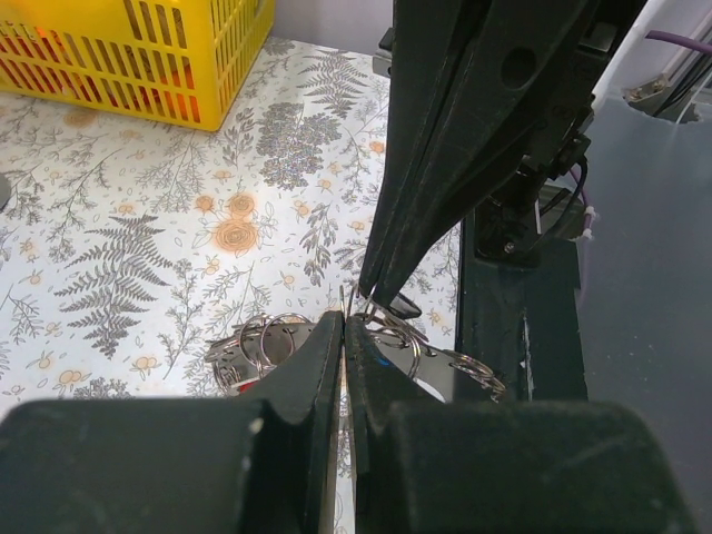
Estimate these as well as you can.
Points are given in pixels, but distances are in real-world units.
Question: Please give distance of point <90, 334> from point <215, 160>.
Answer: It's about 0.234 meters.

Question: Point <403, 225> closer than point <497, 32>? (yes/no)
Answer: No.

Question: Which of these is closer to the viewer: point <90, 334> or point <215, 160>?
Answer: I'd say point <90, 334>.

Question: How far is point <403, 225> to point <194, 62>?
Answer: Looks like 0.396 meters.

